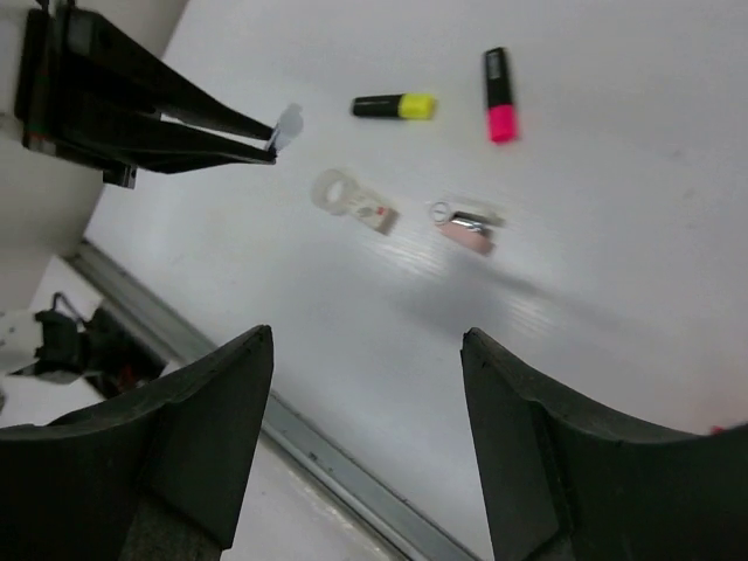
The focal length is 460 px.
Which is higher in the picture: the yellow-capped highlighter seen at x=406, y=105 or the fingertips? The yellow-capped highlighter seen at x=406, y=105.
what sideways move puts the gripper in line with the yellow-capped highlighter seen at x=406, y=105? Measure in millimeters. 28mm to the right.
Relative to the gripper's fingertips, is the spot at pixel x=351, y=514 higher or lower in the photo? Lower.
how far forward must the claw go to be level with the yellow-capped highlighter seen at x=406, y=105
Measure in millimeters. 402mm.
